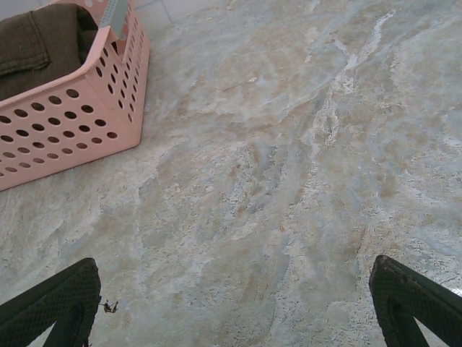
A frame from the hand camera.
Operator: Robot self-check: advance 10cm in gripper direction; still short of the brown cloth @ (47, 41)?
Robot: Yes.
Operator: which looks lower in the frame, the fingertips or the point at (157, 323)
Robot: The point at (157, 323).
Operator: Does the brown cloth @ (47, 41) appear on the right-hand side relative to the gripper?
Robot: No.
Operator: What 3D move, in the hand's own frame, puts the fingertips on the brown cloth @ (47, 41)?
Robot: Left 15.8cm / up 6.8cm / forward 19.1cm.
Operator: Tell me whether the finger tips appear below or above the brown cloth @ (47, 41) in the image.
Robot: Below.
